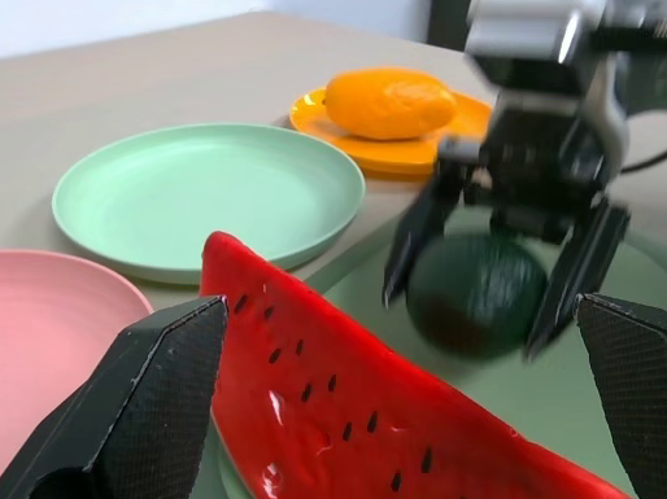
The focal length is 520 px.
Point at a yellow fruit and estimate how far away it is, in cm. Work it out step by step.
Location: (391, 101)
Edge pixels: (323, 104), (457, 104)
Apparent span = 457 - 323 = 134 px
Physical span: about 11.2 cm
Distance from the camera = focal length * physical span / apparent span = 520 * 11.2 / 134 = 43.5 cm
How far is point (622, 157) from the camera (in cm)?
21.6
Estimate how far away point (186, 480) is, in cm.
8.0
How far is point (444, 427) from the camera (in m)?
0.125
